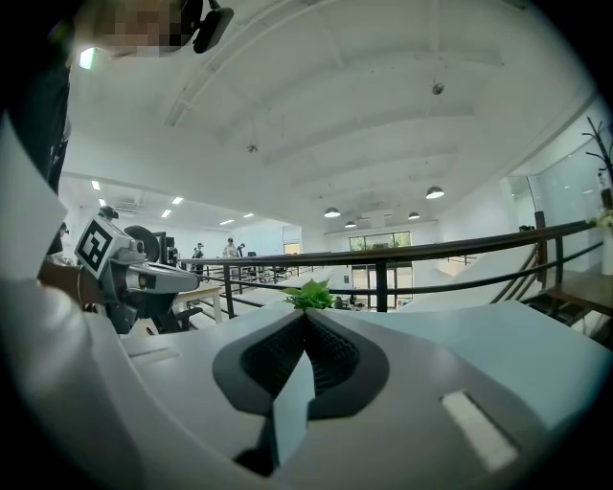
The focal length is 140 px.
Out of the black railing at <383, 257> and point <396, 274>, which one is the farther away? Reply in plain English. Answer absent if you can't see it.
Point <396, 274> is further away.
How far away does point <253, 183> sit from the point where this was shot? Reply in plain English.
3.73m, roughly.
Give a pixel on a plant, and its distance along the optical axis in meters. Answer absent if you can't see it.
<309, 295>, 0.44m
